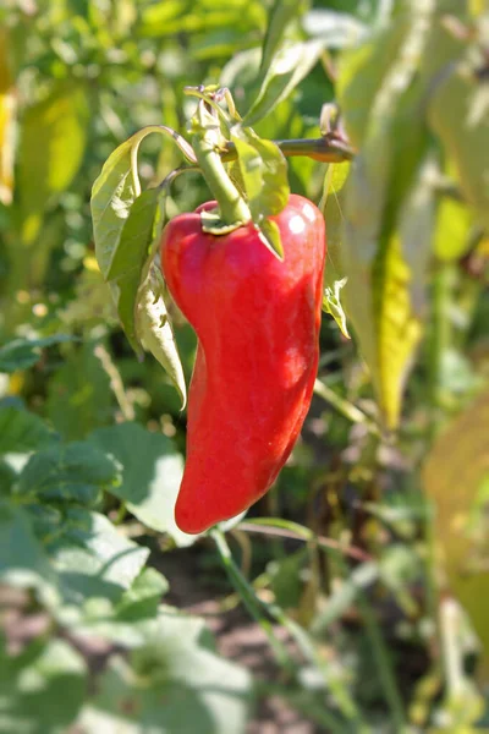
- Tell me the depth offset from the sunlit leaf at [135, 257] to the green stem at [289, 626]. (Unit: millimeters) Number only.
= 198
- Can you tell me whether the plant branch at [306, 149] or the green leaf at [386, 288] is closer to the camera?
= green leaf
- In the actual world, the red pepper at [245, 354] is how far from the green leaf at [386, 288]? (Unit: millimeters) Number only.
= 97
- I'd like the distance from the camera to the red pepper. (Unit: millimeters) Number only.
= 492
- Along the viewing direction, how far away is point [366, 312]? (Unit: millimeters) Number only.
= 410
- Hey, which is nearer the camera, point [394, 182] or point [158, 312]?
= point [394, 182]
- Distance of point [281, 310] from the lens? (Unit: millimeters) Number only.
= 486
